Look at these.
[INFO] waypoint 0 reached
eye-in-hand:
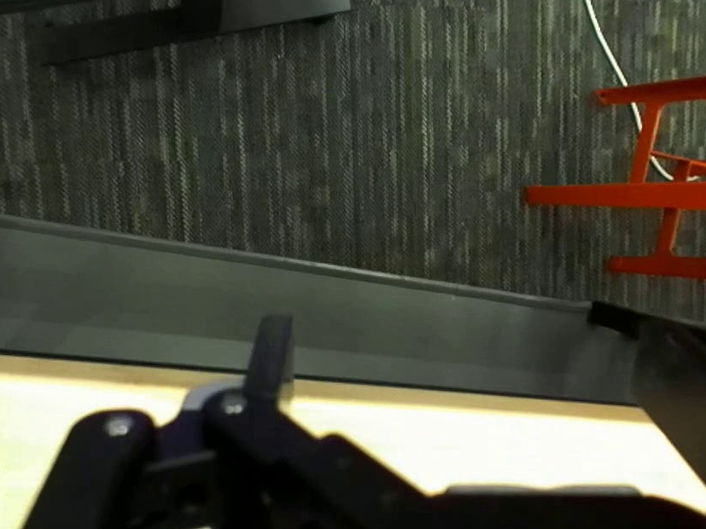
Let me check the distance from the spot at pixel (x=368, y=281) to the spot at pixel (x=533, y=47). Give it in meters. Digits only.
0.61
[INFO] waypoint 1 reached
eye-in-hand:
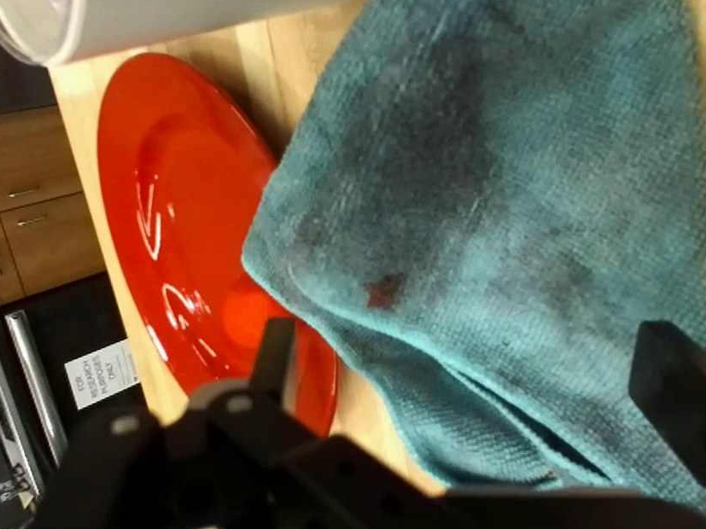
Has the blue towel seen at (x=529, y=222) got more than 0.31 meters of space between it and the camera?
nope
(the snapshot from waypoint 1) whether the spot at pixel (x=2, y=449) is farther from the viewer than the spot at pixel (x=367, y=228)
yep
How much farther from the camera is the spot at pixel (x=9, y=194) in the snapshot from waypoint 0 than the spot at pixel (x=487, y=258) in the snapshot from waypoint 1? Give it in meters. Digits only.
1.00
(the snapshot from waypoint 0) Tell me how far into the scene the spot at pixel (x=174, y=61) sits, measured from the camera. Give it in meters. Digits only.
1.21
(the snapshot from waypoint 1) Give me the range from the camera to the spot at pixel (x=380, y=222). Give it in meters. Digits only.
0.19
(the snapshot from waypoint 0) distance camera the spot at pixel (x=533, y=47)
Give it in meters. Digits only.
1.35
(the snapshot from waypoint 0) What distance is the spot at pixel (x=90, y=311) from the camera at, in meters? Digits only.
1.24
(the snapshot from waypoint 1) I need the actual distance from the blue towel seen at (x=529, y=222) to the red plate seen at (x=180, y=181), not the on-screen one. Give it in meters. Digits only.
0.28
